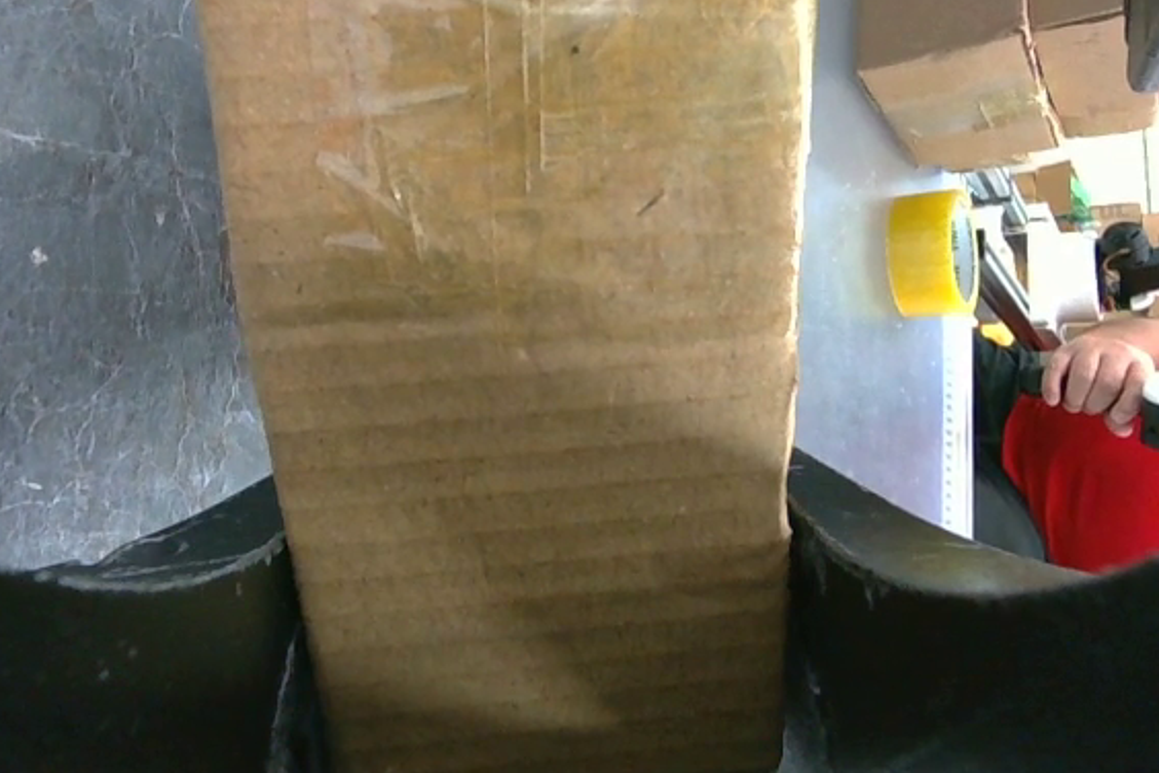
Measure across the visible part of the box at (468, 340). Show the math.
Real size ≈ 5.1 cm
Edges: (254, 370), (796, 295)
Apparent size = √((796 − 254)² + (370 − 295)²) = 547 px
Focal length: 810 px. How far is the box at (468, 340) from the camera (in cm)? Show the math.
Depth = focal length × real size / apparent size = 810 × 5.1 / 547 = 7.6 cm
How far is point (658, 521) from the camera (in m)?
0.081
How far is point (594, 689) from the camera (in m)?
0.084
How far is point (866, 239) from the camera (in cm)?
55.6
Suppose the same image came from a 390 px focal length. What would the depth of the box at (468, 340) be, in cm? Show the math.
Depth = focal length × real size / apparent size = 390 × 5.1 / 547 = 3.6 cm
